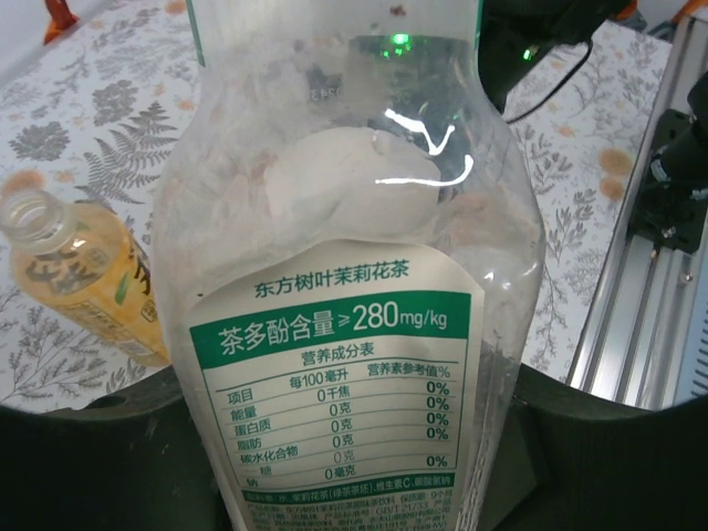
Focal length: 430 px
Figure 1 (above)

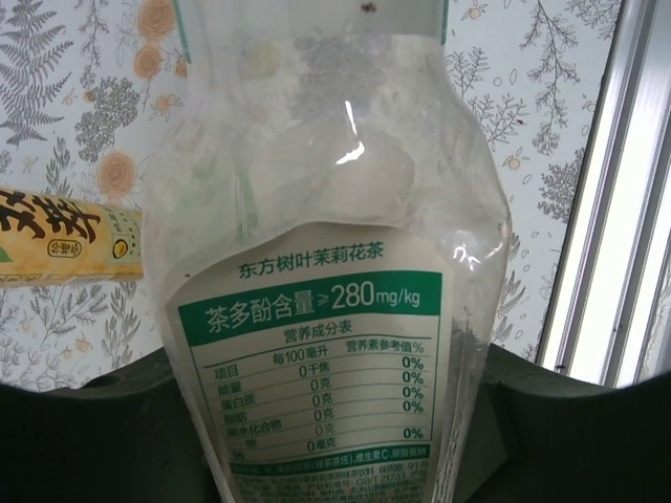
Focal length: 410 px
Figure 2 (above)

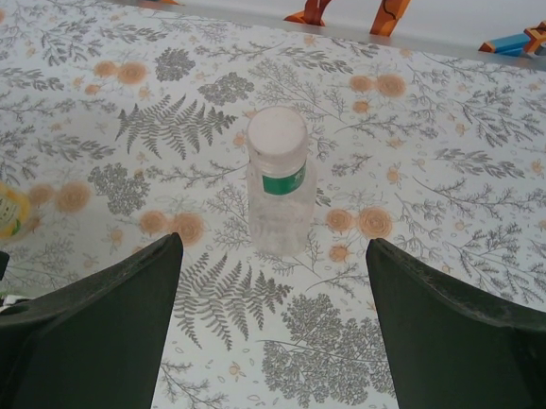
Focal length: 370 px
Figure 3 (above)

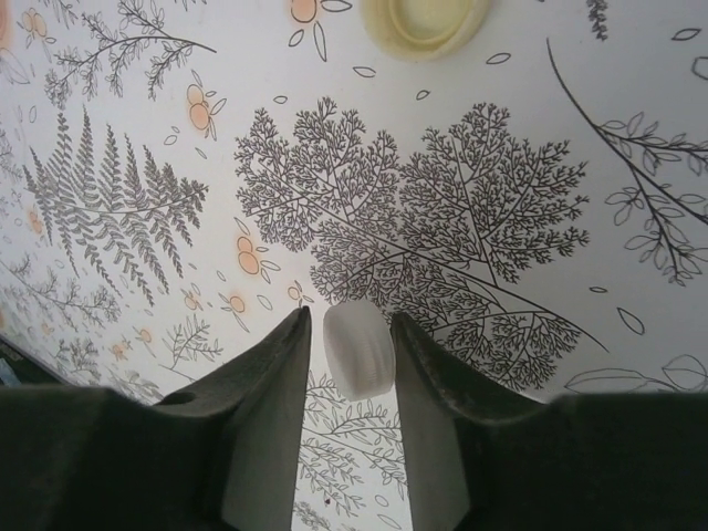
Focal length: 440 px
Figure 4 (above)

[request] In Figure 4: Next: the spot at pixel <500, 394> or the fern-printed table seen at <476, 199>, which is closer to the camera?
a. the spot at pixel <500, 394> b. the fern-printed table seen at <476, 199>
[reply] a
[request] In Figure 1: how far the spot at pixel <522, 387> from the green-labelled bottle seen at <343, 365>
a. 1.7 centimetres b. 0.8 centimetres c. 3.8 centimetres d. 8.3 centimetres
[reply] c
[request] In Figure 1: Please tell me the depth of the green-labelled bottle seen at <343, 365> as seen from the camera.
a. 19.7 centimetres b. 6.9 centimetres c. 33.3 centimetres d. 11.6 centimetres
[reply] b
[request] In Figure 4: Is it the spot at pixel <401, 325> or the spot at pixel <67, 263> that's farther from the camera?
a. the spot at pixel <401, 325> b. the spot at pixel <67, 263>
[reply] b
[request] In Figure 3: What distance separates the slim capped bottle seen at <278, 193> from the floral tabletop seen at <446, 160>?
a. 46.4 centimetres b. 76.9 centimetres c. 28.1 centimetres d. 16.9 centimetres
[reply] c
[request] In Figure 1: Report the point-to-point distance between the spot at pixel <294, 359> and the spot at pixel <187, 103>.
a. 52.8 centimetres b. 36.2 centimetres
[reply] a
